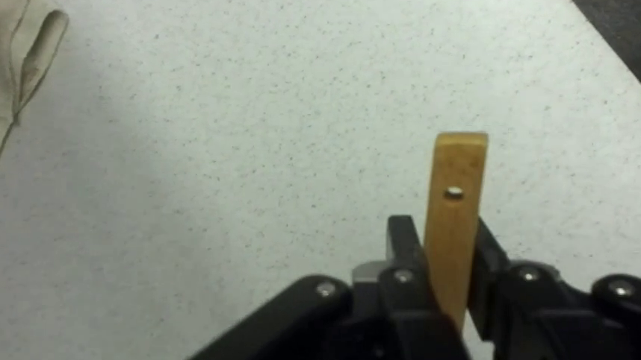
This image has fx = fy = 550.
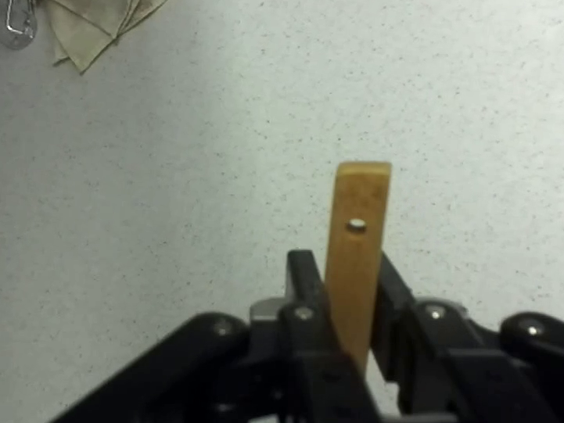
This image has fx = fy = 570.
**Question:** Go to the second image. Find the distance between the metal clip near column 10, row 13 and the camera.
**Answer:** Around 49.4 centimeters.

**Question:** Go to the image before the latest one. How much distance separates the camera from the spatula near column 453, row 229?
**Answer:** It's about 13.8 centimeters away.

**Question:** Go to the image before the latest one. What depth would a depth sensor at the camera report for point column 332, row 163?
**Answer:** Close to 33.2 centimeters.

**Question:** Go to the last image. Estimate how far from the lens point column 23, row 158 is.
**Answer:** Around 45.3 centimeters.

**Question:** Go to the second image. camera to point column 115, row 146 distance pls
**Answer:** It's roughly 42.8 centimeters from the lens.

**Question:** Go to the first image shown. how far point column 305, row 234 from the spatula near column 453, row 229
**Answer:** I get 20.2 centimeters.

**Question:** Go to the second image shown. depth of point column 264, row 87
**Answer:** Roughly 40.3 centimeters from the viewpoint.

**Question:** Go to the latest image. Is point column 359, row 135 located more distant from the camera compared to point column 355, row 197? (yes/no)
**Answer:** yes

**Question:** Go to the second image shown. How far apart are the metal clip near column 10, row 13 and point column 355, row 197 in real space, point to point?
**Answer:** Best guess: 47.4 centimeters.

